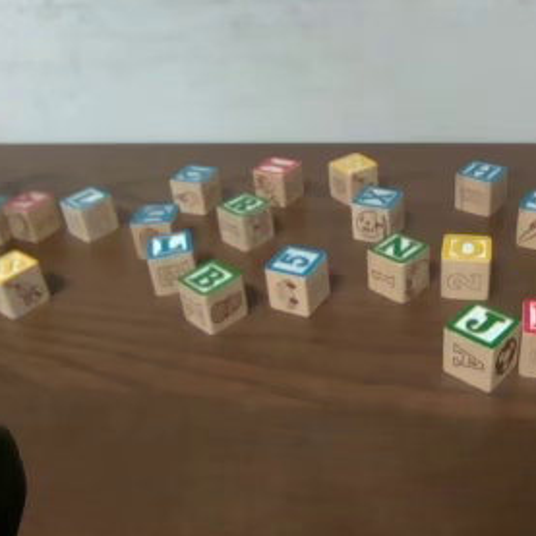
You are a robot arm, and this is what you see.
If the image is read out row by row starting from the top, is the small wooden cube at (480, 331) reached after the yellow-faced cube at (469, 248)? Yes
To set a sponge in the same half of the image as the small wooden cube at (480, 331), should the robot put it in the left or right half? Right
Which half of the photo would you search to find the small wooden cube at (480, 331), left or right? Right
